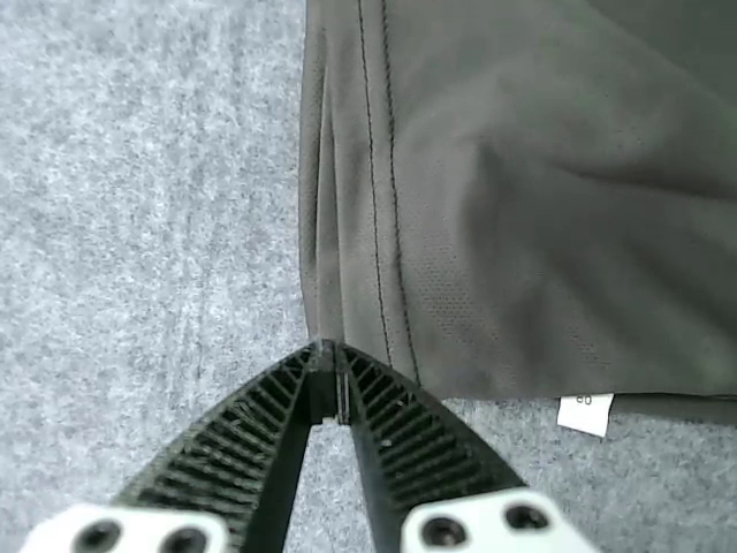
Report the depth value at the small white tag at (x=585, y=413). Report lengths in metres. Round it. In this image, the depth of the small white tag at (x=585, y=413) is roughly 0.16 m.
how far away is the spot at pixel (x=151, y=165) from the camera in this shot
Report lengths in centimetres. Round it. Along the camera's viewing axis, the spot at pixel (x=151, y=165) is 17 cm out.
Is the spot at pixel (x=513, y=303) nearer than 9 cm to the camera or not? no
